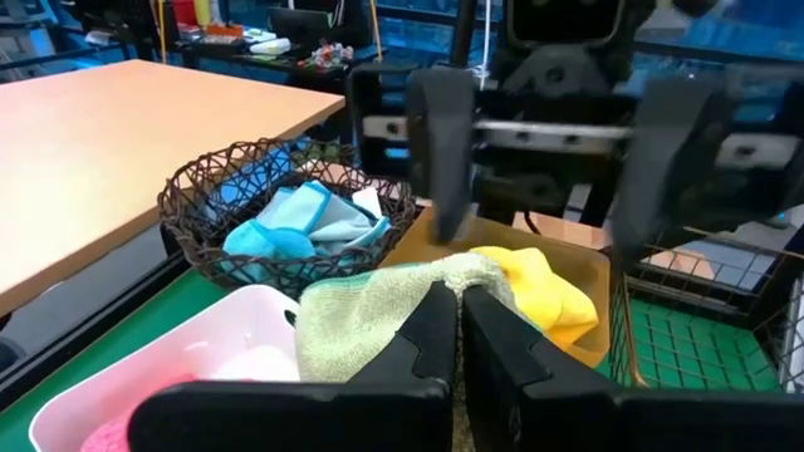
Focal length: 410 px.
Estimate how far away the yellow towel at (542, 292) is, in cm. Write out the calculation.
Real span ~ 12.8 cm
Edges: (496, 247), (584, 333)
Span in the image = sqrt((584 - 496)**2 + (333 - 247)**2) = 123 px
Depth = focal length * real span / span in the image = 410 * 12.8 / 123 = 42.7 cm
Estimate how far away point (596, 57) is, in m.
0.169
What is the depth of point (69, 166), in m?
0.691
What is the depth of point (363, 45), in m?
2.293
